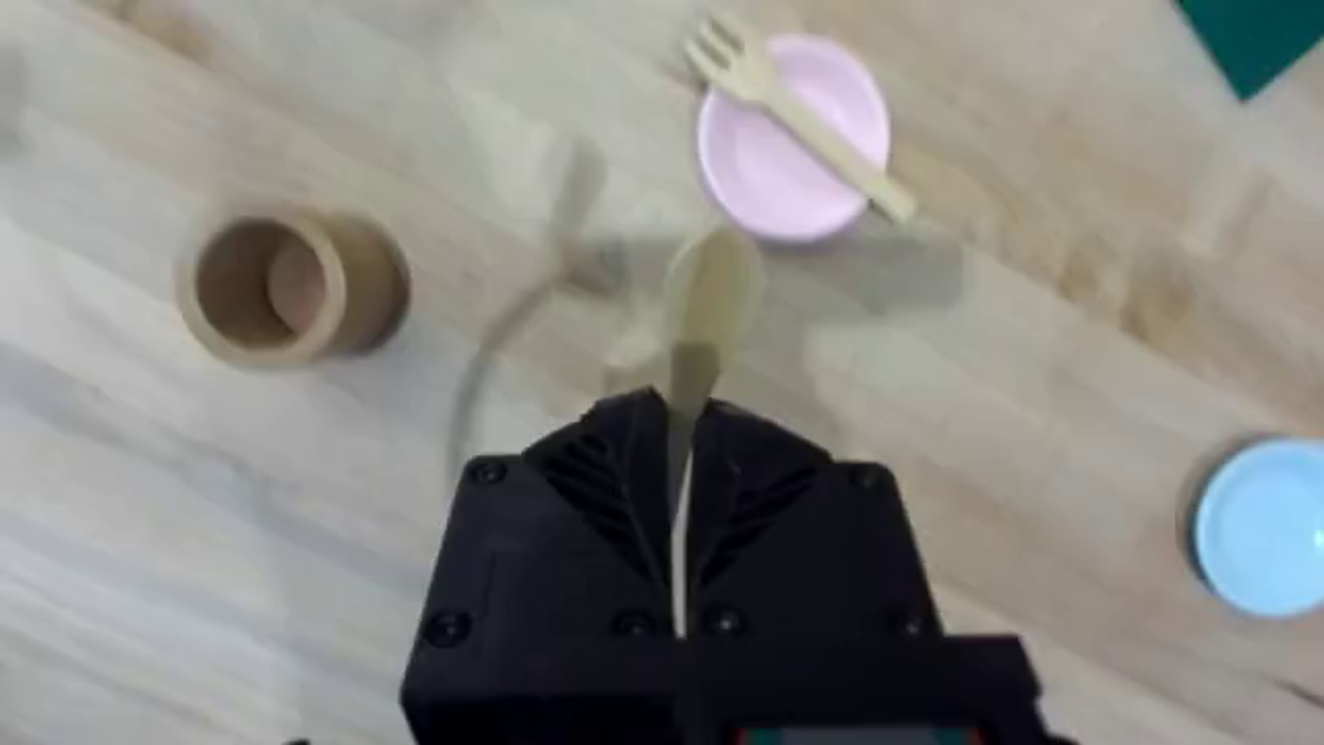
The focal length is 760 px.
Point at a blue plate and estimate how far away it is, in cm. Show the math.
Pixel: (1258, 526)
Edges: (1253, 437), (1253, 615)
Span in pixels = 615 - 437 = 178 px
True span: about 8.1 cm
Distance = focal length * true span / span in pixels = 760 * 8.1 / 178 = 34.6 cm
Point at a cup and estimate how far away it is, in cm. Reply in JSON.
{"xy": [290, 288], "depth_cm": 30.6}
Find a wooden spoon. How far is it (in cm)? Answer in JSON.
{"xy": [710, 294], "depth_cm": 19.7}
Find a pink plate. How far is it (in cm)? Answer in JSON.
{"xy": [814, 176], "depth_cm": 31.8}
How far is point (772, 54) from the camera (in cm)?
30.6
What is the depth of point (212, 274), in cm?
26.6
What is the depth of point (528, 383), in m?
0.33
